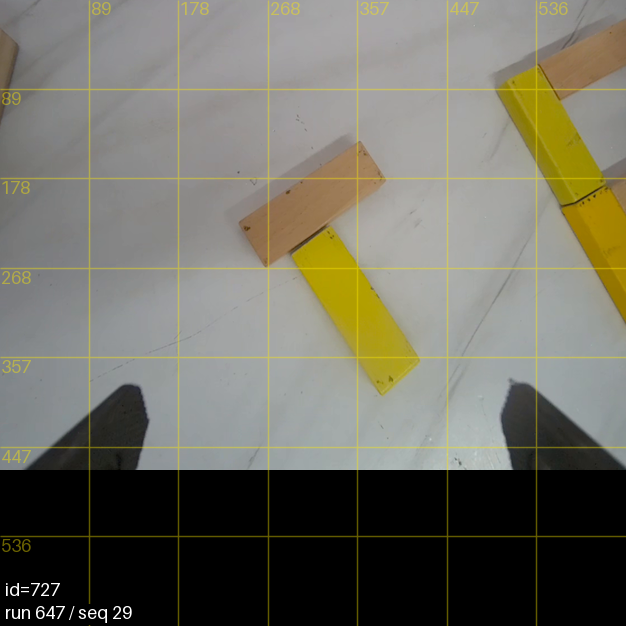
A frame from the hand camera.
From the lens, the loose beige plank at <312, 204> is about 225 mm away.
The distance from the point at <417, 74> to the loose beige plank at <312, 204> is 120 mm.
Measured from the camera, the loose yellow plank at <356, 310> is 222 mm away.
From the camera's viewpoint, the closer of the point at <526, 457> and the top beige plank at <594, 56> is the point at <526, 457>.
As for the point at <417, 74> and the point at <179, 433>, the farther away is the point at <417, 74>.
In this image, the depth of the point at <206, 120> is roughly 240 mm.
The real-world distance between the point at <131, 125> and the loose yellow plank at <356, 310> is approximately 174 mm.
